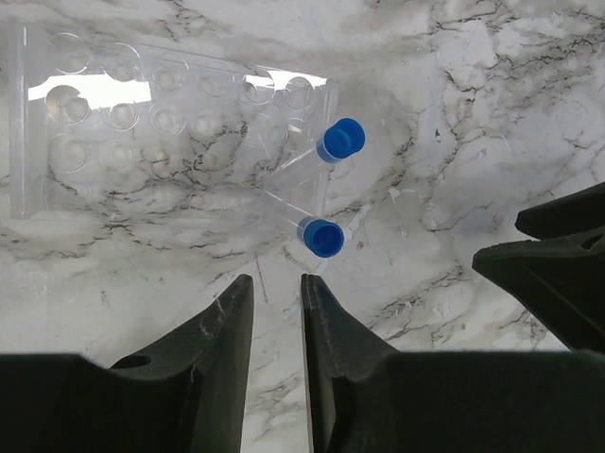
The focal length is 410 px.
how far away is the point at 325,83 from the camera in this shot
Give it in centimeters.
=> The depth is 22.6 centimeters.
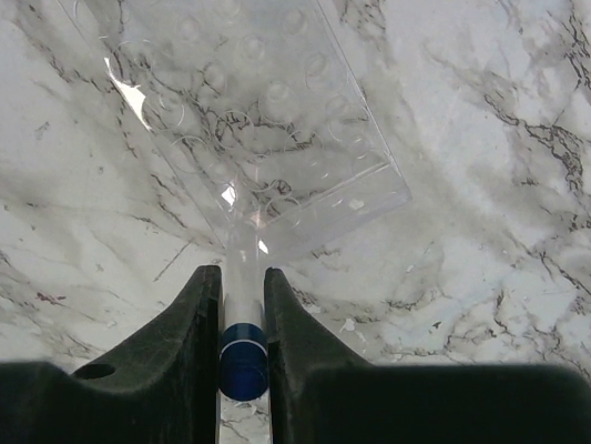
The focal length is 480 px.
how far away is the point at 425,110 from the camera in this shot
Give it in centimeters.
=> The depth is 21.0 centimeters.
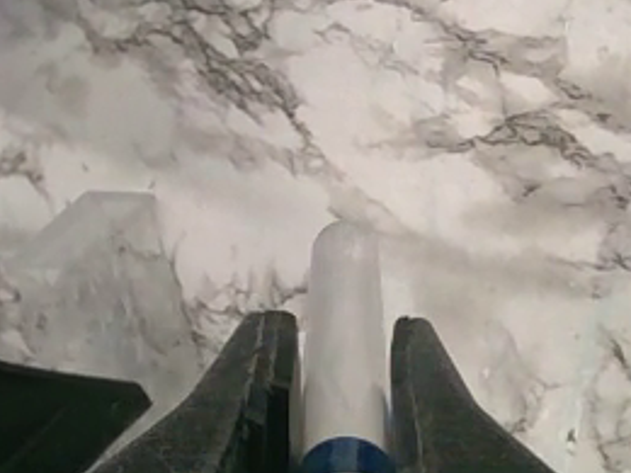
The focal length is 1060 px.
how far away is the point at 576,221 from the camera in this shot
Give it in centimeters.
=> The depth is 35.1 centimeters.
